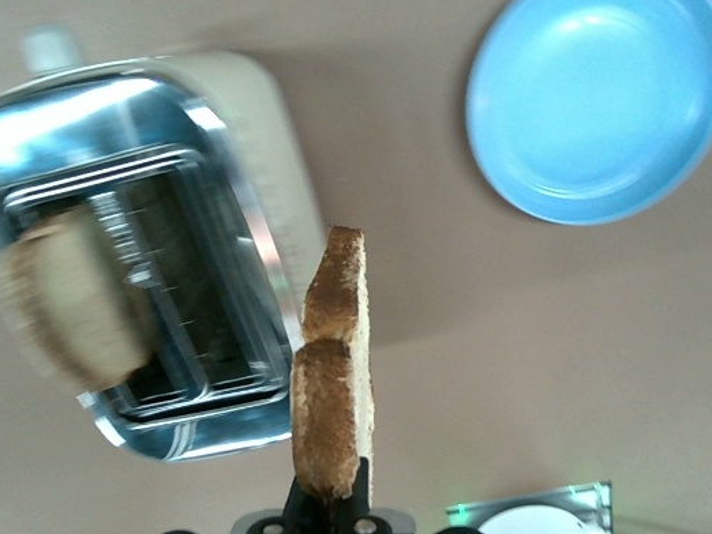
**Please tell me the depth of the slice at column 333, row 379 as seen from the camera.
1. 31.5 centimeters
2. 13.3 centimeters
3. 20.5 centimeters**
2

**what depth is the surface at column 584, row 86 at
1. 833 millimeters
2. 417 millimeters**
2

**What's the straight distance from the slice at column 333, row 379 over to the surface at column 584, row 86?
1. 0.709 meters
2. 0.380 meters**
2

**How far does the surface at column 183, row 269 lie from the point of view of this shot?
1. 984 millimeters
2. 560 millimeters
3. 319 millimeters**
3

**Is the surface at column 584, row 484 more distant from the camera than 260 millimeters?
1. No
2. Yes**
2

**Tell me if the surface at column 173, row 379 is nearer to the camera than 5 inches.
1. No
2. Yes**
1

